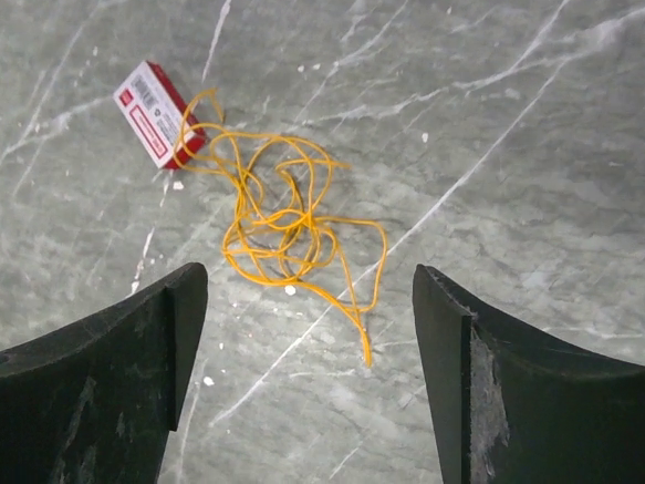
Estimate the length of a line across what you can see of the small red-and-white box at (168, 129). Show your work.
Actual size ~ 7.4 cm
Edges: (131, 73), (188, 160)
Size in pixels = sqrt((188 - 131)**2 + (160 - 73)**2) = 104 px
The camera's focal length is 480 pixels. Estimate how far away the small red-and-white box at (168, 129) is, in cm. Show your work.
Distance = focal length * actual size / size in pixels = 480 * 7.4 / 104 = 34.2 cm
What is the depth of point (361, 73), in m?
0.302
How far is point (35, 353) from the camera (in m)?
0.082
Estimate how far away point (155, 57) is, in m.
0.352
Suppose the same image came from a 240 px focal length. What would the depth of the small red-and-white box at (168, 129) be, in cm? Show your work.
Distance = focal length * actual size / size in pixels = 240 * 7.4 / 104 = 17.1 cm
